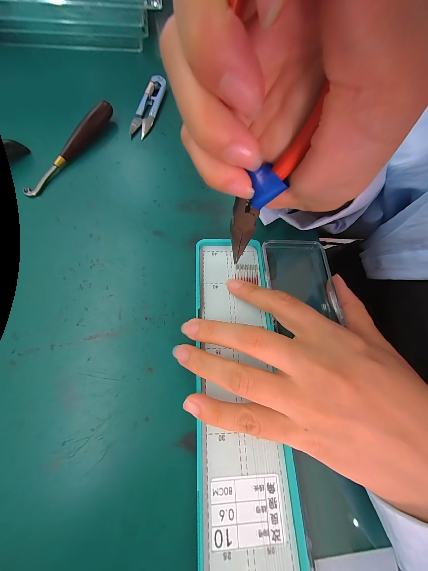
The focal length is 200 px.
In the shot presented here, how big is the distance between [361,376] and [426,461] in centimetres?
4.2

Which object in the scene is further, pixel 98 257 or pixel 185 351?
pixel 98 257

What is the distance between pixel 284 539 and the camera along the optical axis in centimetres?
10.5

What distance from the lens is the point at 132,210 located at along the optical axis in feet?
0.598

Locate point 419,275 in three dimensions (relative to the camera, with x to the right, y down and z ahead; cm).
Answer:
(15.9, -0.7, 15.1)

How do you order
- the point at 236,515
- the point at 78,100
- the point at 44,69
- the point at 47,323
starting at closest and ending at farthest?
the point at 236,515, the point at 47,323, the point at 44,69, the point at 78,100

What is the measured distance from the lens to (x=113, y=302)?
0.149 metres

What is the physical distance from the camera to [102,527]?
1.420ft

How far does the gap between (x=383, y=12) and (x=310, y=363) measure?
118mm

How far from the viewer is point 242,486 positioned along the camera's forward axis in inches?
4.40

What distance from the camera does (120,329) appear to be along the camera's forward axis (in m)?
0.142

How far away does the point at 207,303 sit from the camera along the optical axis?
150 mm

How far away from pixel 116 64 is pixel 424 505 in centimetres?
53.1

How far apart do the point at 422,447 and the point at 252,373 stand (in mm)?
80

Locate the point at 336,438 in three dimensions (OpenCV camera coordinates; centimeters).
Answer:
(5.9, 7.4, 9.4)

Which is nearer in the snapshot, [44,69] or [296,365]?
[296,365]

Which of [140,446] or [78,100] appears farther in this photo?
[140,446]

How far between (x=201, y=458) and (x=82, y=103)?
0.516 metres

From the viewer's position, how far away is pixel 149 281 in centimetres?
15.8

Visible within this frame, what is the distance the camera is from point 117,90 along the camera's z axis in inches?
12.83

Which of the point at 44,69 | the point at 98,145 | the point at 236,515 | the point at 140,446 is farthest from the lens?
the point at 140,446

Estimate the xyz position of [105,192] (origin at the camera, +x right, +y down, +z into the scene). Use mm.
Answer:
(-105, -89, 188)

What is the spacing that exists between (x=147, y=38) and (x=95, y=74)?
9.6 cm
